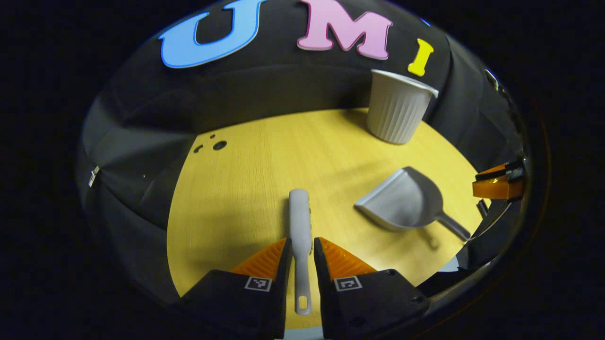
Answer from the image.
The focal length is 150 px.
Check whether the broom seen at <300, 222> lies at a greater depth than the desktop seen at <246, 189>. No
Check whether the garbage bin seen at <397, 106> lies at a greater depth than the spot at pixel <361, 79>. No
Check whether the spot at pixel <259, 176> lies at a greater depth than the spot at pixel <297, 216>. Yes
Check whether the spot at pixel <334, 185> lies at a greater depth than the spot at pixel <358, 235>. Yes
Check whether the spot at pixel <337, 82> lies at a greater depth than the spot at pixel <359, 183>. Yes
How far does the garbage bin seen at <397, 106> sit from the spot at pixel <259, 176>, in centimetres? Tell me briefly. 46.8 cm
